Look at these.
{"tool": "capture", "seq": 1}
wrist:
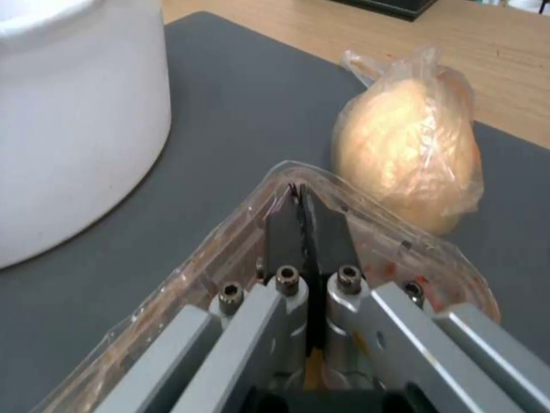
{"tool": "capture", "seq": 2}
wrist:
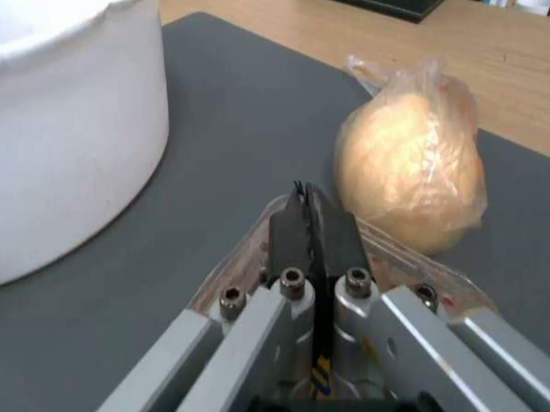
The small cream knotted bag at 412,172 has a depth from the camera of 15 cm.
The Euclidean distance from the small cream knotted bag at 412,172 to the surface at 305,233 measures 7 cm.
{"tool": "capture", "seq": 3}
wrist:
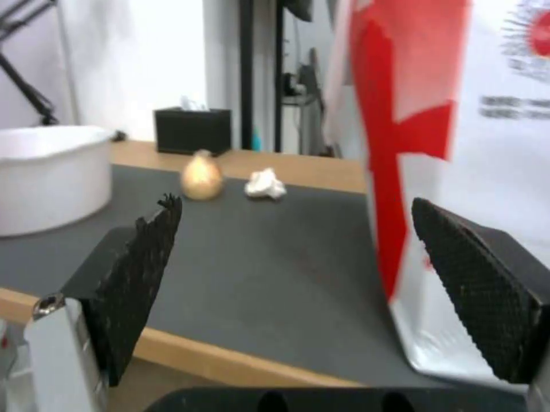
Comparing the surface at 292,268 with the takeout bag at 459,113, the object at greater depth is the surface at 292,268.
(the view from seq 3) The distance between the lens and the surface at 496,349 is 8 cm.
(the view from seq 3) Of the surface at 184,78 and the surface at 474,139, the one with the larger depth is the surface at 184,78.
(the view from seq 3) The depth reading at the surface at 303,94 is 209 cm.
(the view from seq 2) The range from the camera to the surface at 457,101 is 16 cm.
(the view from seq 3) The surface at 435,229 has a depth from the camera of 11 cm.
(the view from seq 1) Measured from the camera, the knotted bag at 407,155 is 14 cm away.
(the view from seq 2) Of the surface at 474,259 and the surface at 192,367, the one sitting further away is the surface at 474,259.
